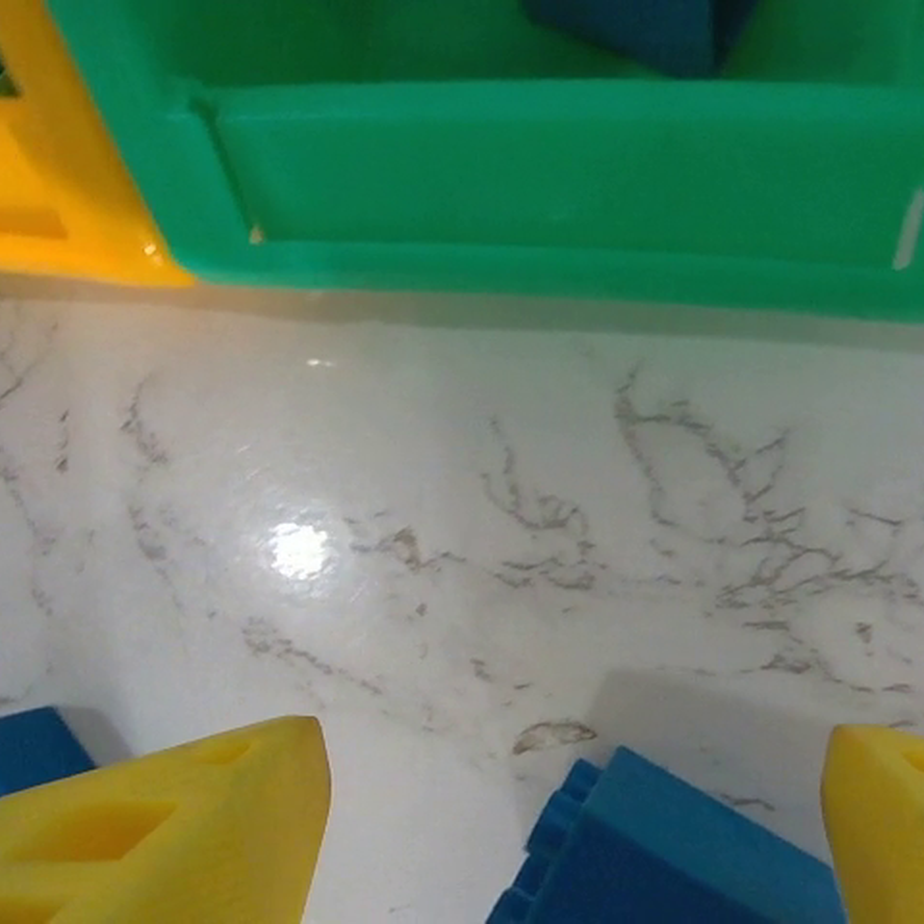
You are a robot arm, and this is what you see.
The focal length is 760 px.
- tool tip to the orange-yellow bin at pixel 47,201 along axis (cm): 5
- the blue lego at pixel 630,846 z distance from camera (cm): 9
- gripper centering move for the orange-yellow bin (cm): 8 to the left and 6 up
